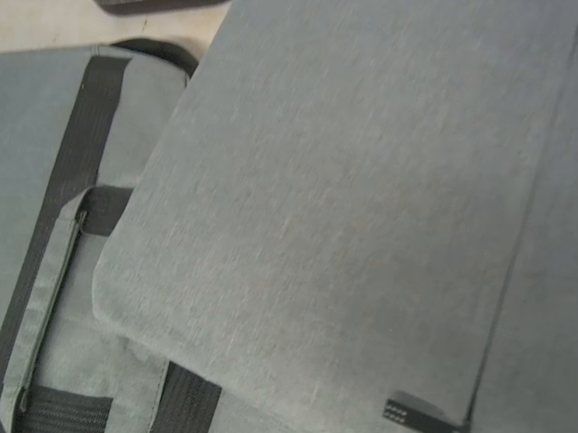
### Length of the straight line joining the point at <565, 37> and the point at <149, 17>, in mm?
362mm

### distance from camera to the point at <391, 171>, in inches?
7.2in

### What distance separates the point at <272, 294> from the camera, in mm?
182mm

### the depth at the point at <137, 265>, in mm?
217mm

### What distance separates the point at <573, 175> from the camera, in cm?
15.5cm

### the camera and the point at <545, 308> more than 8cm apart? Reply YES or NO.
YES

